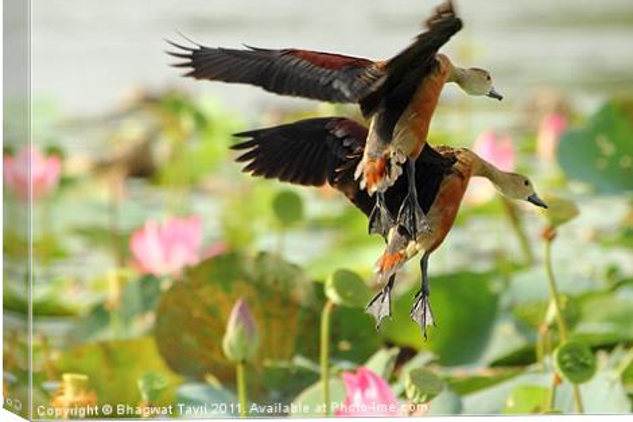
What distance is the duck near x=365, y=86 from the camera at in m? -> The range from the camera to the duck near x=365, y=86 is 3.08 m.
